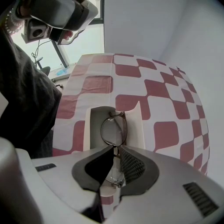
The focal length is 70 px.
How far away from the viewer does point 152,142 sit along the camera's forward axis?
0.123m

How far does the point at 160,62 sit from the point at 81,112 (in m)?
0.414

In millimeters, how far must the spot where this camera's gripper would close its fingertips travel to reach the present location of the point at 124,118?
59

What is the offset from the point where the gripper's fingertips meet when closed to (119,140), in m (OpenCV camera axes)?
(0.015, 0.008, 0.027)

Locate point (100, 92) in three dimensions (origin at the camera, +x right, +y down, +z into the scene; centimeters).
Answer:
(-3.0, -4.8, 16.4)

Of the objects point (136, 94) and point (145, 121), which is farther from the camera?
point (136, 94)

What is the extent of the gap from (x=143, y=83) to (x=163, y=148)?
186 mm

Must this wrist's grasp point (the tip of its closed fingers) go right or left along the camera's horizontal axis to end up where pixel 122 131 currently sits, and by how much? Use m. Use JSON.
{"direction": "right", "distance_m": 0.022}

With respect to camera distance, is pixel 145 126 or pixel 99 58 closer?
pixel 145 126

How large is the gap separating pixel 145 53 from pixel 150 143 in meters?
1.398

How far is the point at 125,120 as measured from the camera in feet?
0.465

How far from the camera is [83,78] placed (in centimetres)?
18.2

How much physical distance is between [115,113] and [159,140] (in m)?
0.121

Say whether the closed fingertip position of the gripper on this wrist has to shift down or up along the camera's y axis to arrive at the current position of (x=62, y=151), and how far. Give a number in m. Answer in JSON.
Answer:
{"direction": "down", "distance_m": 0.035}

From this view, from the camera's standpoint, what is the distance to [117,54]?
0.232 metres

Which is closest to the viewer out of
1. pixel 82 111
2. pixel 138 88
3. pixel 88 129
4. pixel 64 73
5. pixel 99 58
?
pixel 88 129

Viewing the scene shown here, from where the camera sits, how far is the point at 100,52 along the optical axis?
1.036 meters

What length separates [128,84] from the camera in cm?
17.3

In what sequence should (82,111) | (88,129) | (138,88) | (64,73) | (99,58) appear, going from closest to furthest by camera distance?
1. (88,129)
2. (82,111)
3. (138,88)
4. (99,58)
5. (64,73)

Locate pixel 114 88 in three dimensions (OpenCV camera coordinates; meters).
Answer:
(0.006, -0.063, 0.169)

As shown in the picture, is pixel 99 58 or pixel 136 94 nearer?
pixel 136 94

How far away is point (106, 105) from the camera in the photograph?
0.152 m

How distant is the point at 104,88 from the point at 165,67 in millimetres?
318

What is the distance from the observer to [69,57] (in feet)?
3.524

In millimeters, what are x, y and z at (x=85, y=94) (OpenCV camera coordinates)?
(-68, -46, 163)

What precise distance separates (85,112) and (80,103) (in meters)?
0.029

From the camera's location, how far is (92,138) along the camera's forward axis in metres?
0.123
